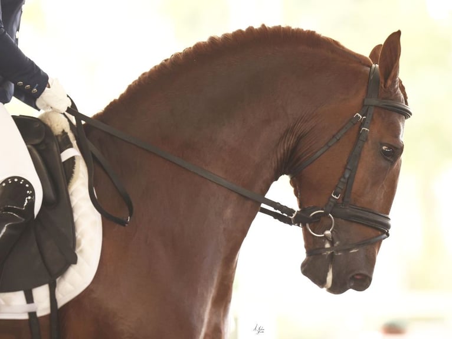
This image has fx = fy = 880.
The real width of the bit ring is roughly 0.07 m.
